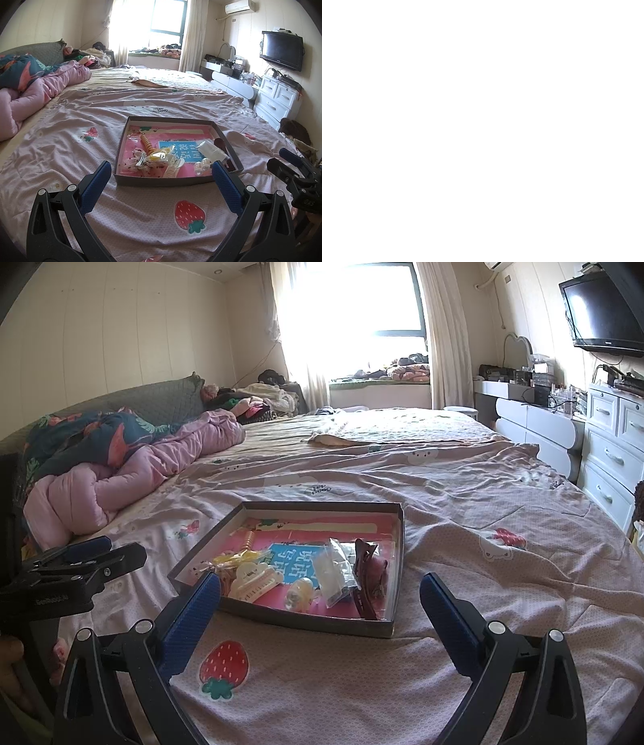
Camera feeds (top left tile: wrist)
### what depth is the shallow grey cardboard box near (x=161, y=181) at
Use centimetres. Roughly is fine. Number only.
22

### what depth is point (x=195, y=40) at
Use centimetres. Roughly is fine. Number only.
221

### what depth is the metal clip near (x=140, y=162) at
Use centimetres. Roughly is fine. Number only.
25

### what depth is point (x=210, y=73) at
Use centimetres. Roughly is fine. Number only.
225

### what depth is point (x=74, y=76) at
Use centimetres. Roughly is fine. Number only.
81

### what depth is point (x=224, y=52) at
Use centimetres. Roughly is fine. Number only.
222

